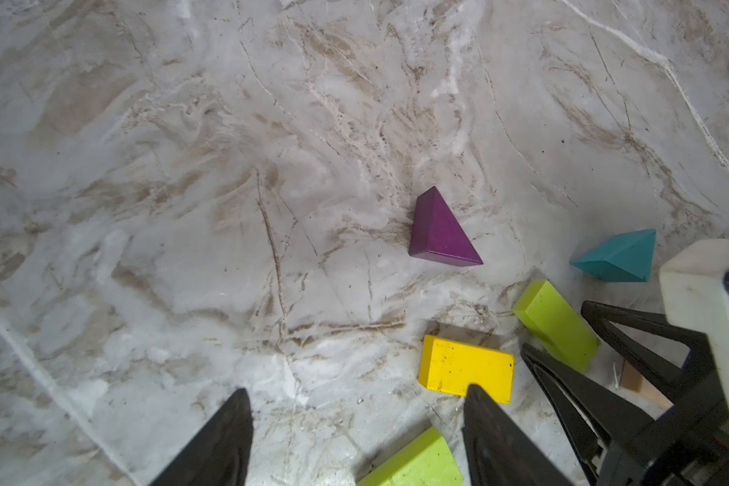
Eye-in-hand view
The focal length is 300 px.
Robot, how far forward along the gripper's axis is the green brick seen at (547,315) from your fingertips, in cm? Return JSON. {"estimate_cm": 10}
hand lined up w/ the yellow brick seen at (457,365) to within 4 cm? Return JSON. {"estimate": false}
The green brick seen at (547,315) on the left side of the tool? Return JSON. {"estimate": false}
